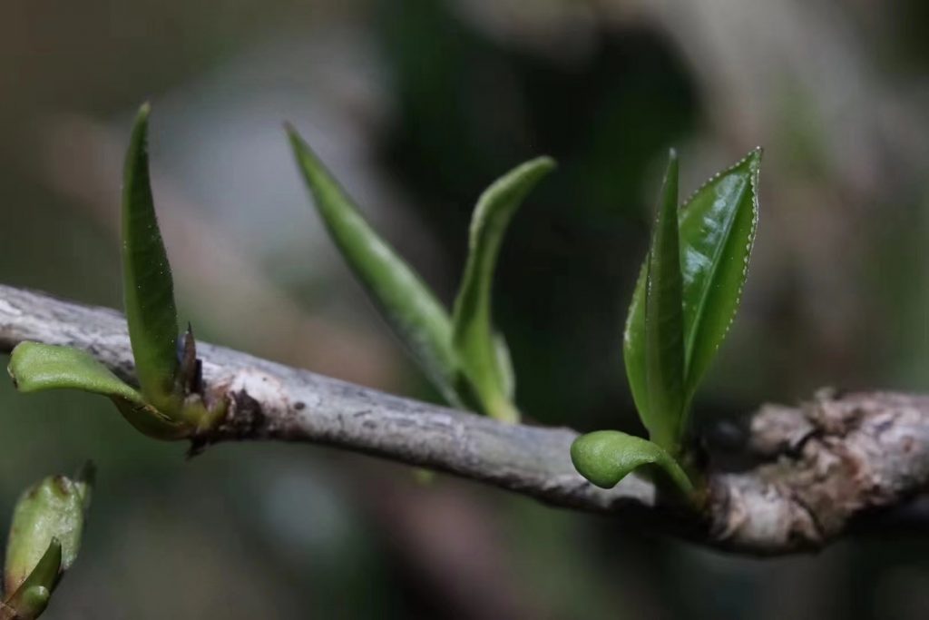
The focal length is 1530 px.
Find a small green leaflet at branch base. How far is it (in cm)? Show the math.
Position in the image: (147, 280)
Edge pixels: (141, 107), (161, 408)
Apparent size = sqrt((161 - 141)^2 + (408 - 107)^2) = 302 px
True size: about 2.0 cm
Distance from the camera = focal length * true size / apparent size = 1530 * 2.0 / 302 = 10.1 cm
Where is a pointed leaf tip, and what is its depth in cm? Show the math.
Position in the image: (701, 283)
Edge pixels: (649, 428), (755, 150)
Apparent size = sqrt((755 - 649)^2 + (428 - 150)^2) = 298 px
True size: about 2.2 cm
Distance from the camera = focal length * true size / apparent size = 1530 * 2.2 / 298 = 11.3 cm
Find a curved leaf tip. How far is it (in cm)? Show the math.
Position in the image: (382, 274)
Edge pixels: (287, 123), (463, 405)
Apparent size = sqrt((463 - 287)^2 + (405 - 123)^2) = 332 px
True size: about 3.0 cm
Distance from the camera = focal length * true size / apparent size = 1530 * 3.0 / 332 = 13.8 cm
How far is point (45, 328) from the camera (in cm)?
10.9
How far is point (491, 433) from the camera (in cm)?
11.7
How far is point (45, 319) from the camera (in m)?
0.110
